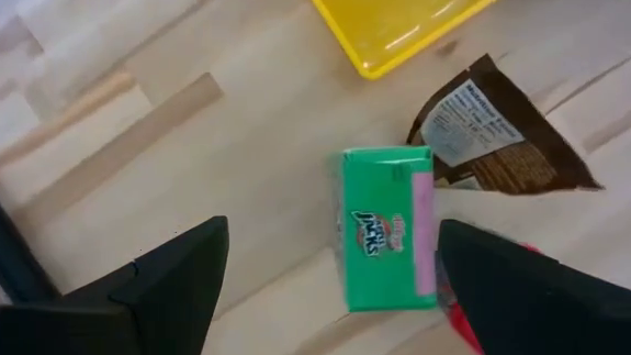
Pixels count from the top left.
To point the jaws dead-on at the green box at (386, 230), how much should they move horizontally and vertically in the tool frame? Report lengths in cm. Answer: 2.6 right / 2.1 down
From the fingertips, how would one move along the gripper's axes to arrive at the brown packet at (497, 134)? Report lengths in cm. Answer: 9.1 right / 1.0 up / 8.2 forward
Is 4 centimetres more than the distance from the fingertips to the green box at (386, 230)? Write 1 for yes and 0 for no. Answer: 0
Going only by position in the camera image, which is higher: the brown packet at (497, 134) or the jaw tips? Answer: the brown packet at (497, 134)
